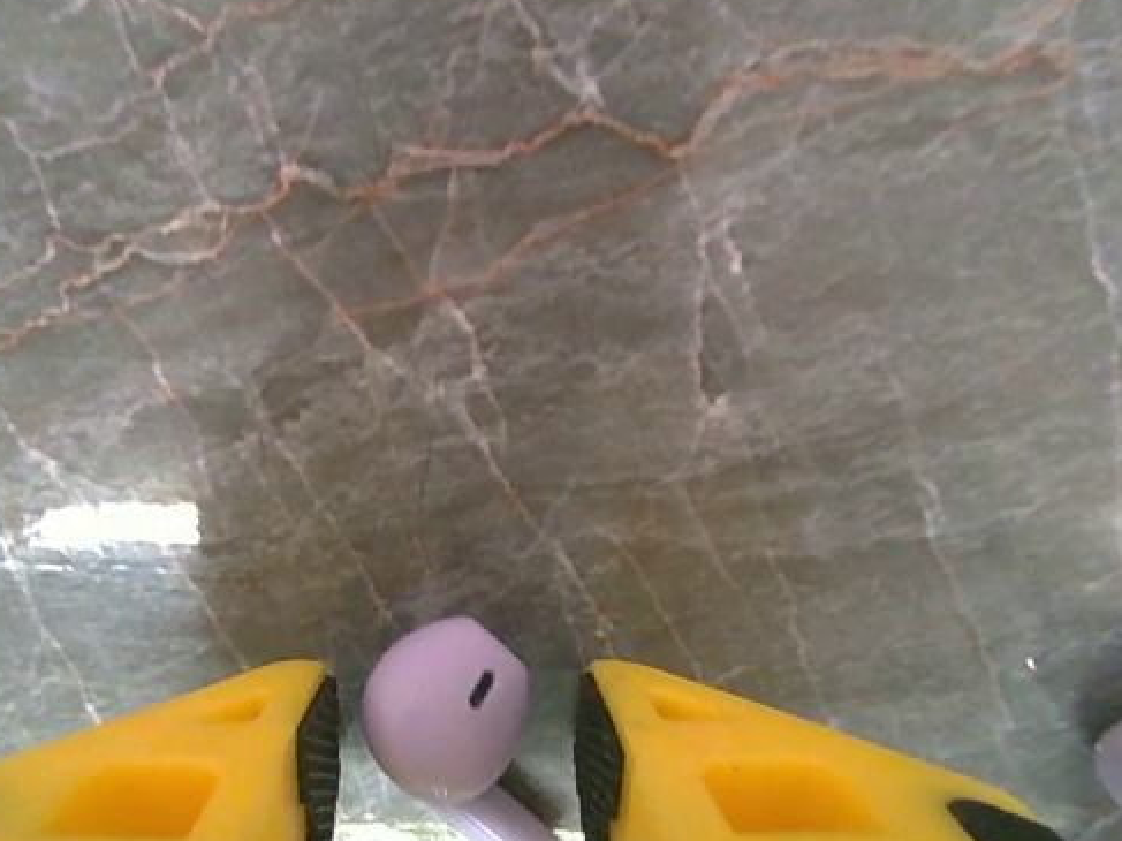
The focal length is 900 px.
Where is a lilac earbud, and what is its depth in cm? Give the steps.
Location: (450, 692)
Edges: (438, 808), (528, 694)
Size in pixels = √((528 - 438)² + (808 - 694)²) = 145 px
Real size ≈ 1.4 cm
Depth = focal length × real size / size in pixels = 900 × 1.4 / 145 = 8.7 cm
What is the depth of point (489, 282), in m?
0.080
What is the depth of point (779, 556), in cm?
8.6
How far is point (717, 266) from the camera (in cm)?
7.8
